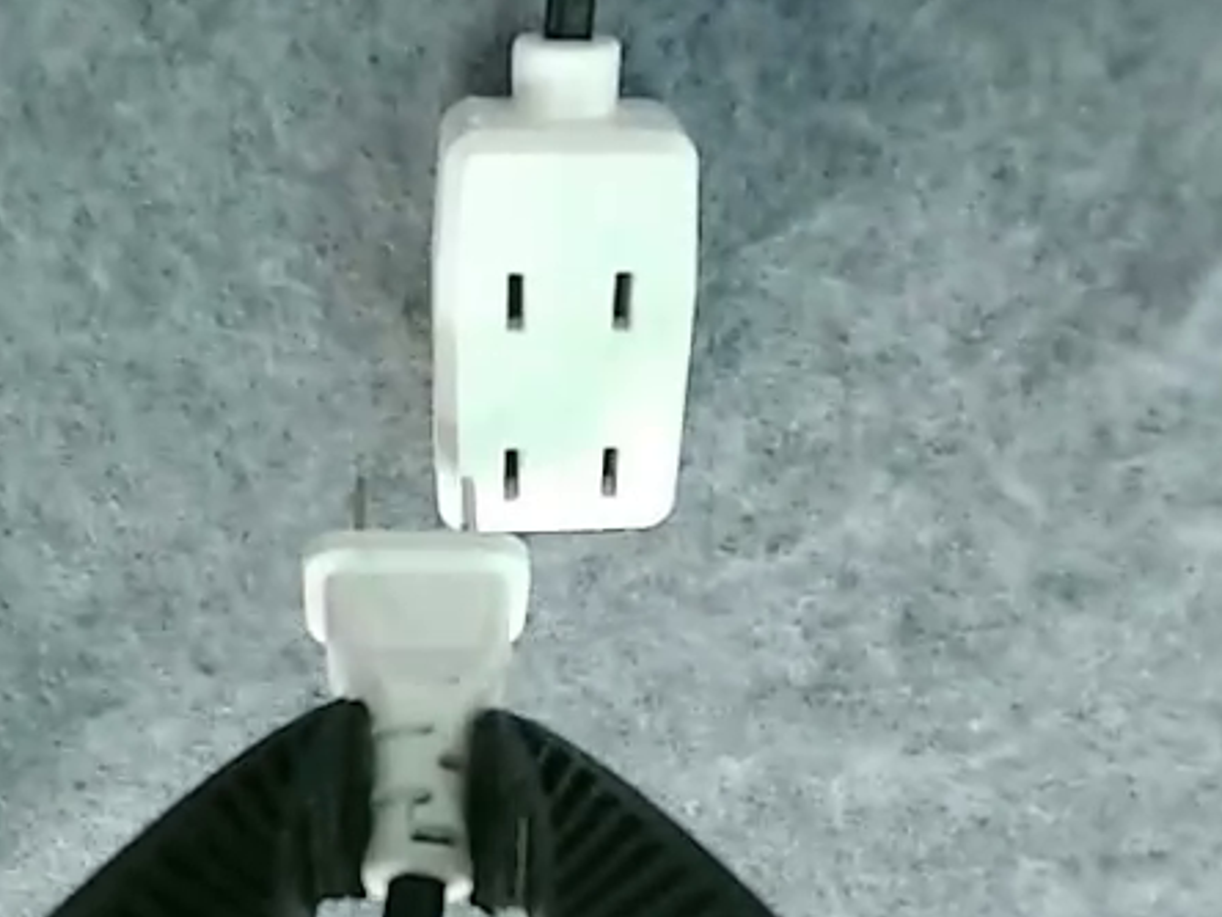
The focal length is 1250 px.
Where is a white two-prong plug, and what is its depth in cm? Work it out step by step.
Location: (414, 612)
Edges: (416, 532), (416, 874)
Size in the image = 874 − 532 = 342 px
Physical size ≈ 3.6 cm
Depth = focal length × physical size ÷ size in the image = 1250 × 3.6 ÷ 342 = 13.2 cm
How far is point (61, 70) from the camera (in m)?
0.164
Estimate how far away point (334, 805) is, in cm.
11.5
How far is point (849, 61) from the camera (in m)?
0.162
